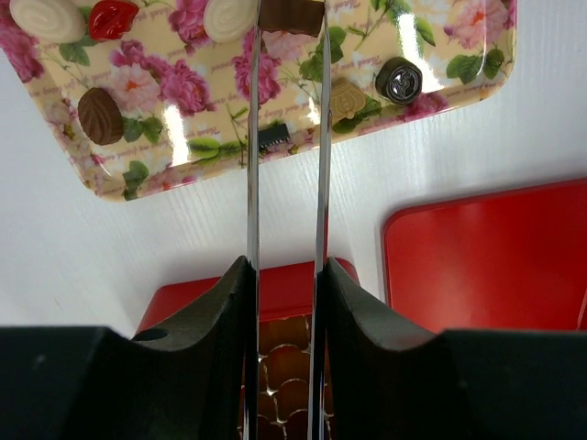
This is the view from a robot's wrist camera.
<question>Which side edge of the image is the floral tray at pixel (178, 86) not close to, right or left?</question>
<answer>Right.</answer>
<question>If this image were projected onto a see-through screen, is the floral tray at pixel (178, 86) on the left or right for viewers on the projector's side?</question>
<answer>Left.</answer>
